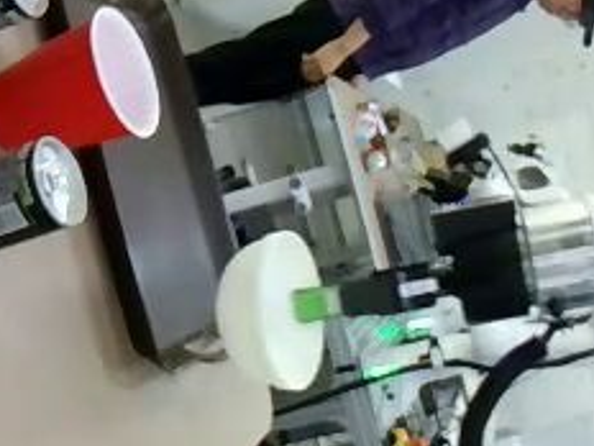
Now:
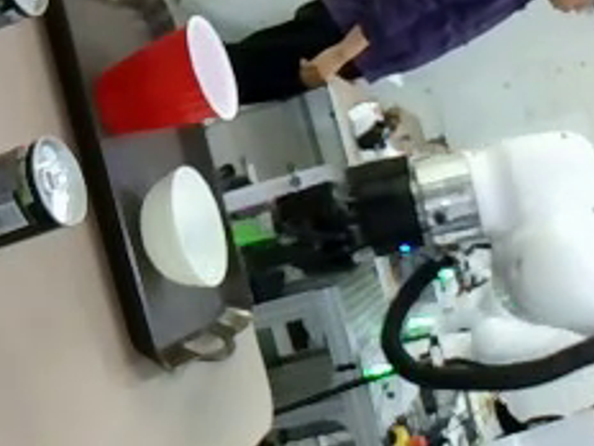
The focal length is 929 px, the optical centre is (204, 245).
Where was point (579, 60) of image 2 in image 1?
[579, 62]
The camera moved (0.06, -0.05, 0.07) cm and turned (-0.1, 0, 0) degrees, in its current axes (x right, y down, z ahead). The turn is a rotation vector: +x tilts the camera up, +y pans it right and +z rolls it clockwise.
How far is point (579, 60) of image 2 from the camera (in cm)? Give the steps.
In image 1: (579, 62)
Lens distortion: too large to triangulate
Depth: about 491.0 cm
